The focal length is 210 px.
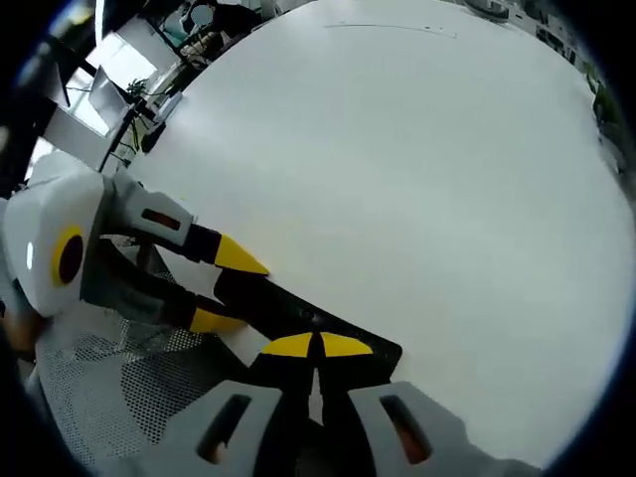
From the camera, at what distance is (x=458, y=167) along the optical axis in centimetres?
13.2

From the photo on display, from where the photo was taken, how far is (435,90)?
0.511 ft

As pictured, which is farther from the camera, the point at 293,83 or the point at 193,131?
the point at 193,131

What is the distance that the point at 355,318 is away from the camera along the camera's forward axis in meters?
0.132

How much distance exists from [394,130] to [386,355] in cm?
17.8

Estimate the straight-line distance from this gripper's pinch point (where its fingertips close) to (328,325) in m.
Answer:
0.005

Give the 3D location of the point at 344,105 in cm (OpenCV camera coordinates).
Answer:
(2.9, -14.1, 18.7)

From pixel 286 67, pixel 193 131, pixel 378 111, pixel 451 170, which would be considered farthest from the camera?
pixel 193 131

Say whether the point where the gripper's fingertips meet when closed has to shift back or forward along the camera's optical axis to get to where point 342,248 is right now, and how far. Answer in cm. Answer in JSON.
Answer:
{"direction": "forward", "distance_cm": 2.1}

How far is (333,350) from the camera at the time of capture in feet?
0.282

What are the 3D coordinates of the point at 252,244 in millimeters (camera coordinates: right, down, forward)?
(-55, 4, 176)

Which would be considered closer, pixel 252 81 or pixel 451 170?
pixel 451 170

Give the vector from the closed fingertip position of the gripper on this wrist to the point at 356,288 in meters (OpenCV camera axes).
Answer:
(0.016, -0.022, 0.010)

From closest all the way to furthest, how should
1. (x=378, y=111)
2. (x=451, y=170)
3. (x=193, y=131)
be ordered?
(x=451, y=170) → (x=378, y=111) → (x=193, y=131)

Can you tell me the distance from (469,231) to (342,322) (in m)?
0.110

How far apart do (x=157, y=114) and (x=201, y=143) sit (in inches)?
16.02

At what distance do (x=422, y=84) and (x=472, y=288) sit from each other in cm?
21.2

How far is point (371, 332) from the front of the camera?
0.414 feet

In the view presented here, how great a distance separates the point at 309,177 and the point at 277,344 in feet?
0.440

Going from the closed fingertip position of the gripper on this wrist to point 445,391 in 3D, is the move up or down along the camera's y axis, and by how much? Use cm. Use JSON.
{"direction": "down", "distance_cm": 4.9}

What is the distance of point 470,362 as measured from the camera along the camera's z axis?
0.313ft

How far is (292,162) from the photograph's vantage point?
0.186 meters

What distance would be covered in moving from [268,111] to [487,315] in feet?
0.997

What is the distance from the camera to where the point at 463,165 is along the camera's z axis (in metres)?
0.131

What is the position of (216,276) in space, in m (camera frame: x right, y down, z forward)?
(-0.096, 0.035, 0.182)

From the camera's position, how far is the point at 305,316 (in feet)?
0.452

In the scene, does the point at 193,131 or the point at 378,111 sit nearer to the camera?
the point at 378,111
